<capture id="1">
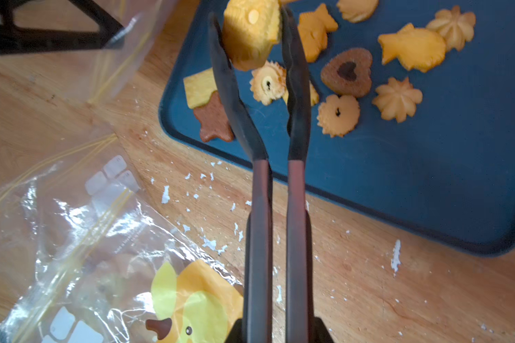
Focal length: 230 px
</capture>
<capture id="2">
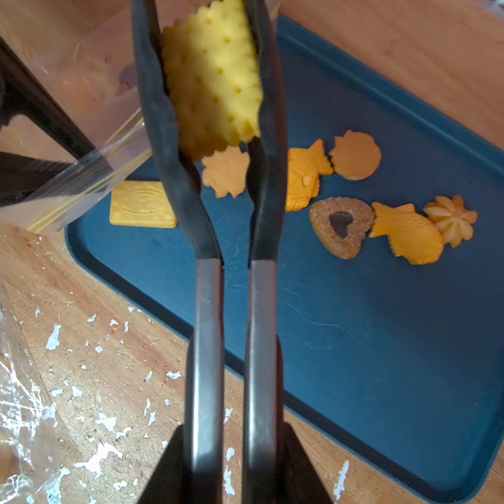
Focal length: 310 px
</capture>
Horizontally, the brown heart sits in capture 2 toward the right.
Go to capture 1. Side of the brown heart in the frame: right.
